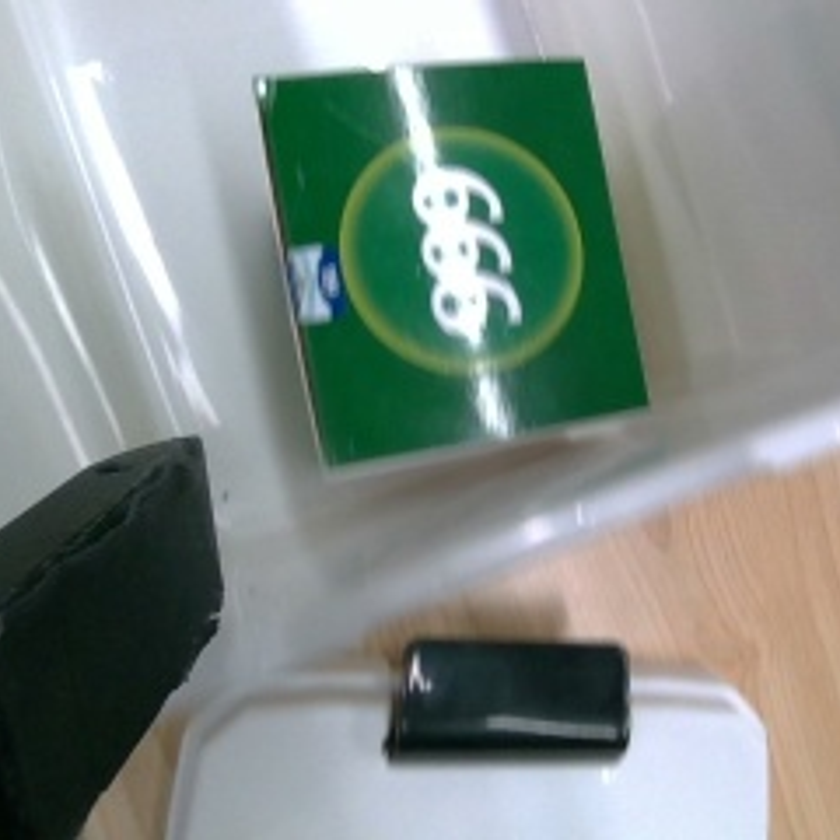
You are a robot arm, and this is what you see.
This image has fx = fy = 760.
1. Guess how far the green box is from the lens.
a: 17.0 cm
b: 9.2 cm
a
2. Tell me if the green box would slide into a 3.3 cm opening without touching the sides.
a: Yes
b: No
b
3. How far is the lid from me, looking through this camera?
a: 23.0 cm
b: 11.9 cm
a
